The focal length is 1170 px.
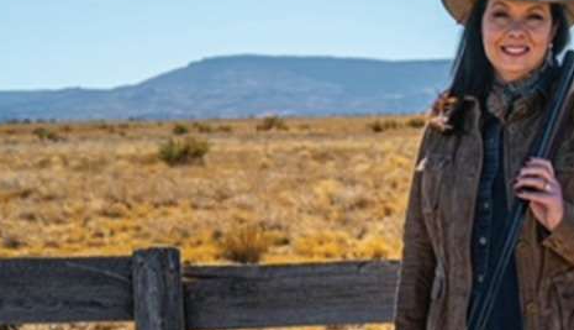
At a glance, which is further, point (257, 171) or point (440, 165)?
point (257, 171)

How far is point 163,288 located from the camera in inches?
171

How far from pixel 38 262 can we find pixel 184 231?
1389 centimetres

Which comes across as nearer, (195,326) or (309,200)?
(195,326)

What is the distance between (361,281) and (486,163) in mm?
1523

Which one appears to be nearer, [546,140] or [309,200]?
[546,140]

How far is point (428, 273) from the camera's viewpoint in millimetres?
3155

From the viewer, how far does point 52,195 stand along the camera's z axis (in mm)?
24582

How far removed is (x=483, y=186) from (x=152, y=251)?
1748 millimetres

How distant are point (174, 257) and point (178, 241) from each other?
13.0 m

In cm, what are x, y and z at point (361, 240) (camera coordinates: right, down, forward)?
(104, 106, 1630)

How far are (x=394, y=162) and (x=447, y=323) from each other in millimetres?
29909

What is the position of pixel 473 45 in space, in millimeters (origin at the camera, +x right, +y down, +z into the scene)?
(501, -322, 3120)

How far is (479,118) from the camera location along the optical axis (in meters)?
2.99

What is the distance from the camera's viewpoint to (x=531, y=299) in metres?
2.82

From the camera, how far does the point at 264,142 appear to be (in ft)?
166

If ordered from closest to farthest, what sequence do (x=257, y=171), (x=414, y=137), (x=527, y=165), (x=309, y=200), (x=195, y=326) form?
(x=527, y=165) → (x=195, y=326) → (x=309, y=200) → (x=257, y=171) → (x=414, y=137)

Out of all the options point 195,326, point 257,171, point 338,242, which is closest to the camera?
point 195,326

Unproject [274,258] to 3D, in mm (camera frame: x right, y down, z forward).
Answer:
(-157, 1203, 14946)

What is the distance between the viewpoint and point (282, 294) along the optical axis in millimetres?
4397

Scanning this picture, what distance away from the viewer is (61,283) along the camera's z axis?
4.45 metres

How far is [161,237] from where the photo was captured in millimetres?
17716

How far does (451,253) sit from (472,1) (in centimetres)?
68
